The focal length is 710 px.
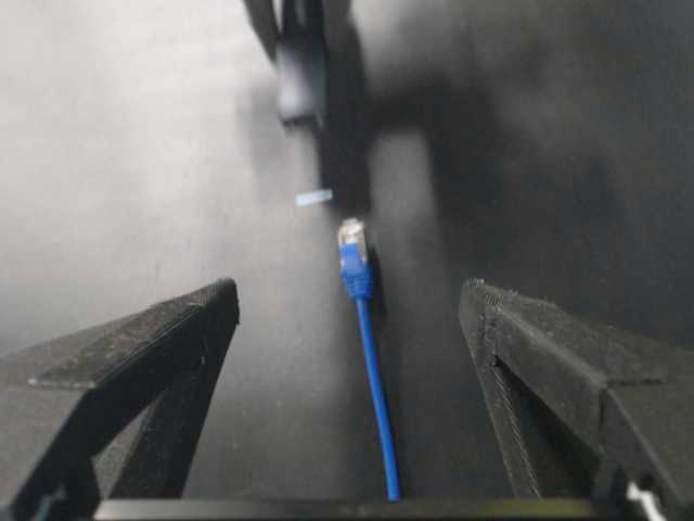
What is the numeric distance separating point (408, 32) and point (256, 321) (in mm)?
181

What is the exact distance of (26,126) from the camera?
0.40 meters

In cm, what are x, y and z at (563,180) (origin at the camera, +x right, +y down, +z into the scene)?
(10.6, -4.3, 33.8)

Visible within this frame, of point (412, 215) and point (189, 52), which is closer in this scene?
point (412, 215)

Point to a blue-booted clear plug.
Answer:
(352,248)

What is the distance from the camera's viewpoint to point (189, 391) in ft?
0.45

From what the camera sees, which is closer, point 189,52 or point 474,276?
point 474,276

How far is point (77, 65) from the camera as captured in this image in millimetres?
415

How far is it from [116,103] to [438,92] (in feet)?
0.60

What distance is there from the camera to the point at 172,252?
0.36 metres

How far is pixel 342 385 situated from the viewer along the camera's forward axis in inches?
12.50

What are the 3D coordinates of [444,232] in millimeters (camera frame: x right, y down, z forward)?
(49, -18, 337)

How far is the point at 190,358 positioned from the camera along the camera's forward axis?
0.13 m

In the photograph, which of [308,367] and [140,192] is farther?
[140,192]

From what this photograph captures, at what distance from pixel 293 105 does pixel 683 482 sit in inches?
10.47

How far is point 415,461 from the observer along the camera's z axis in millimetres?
299

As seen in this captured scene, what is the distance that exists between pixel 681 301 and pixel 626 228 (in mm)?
41

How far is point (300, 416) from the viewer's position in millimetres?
316
